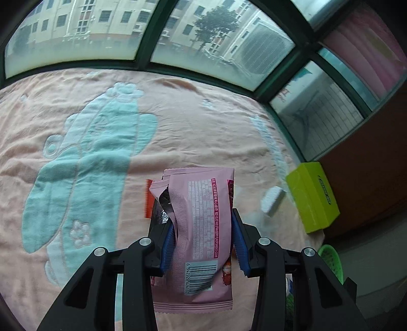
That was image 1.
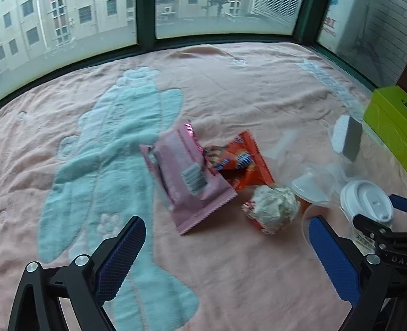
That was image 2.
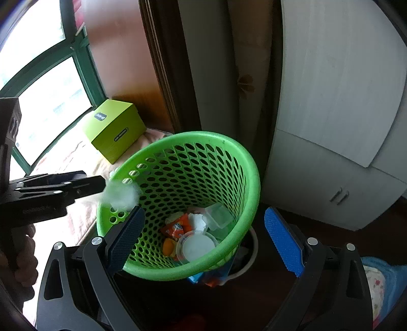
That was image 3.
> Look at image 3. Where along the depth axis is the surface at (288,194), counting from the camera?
Approx. 65.1 cm
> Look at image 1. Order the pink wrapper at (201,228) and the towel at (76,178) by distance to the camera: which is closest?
The pink wrapper
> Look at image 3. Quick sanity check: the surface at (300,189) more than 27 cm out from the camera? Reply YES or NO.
YES
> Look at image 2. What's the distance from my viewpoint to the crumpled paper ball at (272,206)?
Approx. 18.4 cm
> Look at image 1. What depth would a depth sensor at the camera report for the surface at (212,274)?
Approx. 8.8 cm
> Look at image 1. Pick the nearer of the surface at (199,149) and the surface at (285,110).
The surface at (199,149)
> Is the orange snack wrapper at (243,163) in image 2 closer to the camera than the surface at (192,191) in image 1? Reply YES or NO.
NO
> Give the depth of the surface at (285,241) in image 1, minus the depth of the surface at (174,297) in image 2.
15.4 cm
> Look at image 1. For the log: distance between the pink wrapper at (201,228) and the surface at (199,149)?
Approx. 26.5 cm
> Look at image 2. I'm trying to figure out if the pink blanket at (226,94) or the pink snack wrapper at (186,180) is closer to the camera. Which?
The pink snack wrapper
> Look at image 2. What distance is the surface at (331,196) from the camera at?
Approx. 24.8 cm
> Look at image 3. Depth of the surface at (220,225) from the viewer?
Approx. 35.1 cm
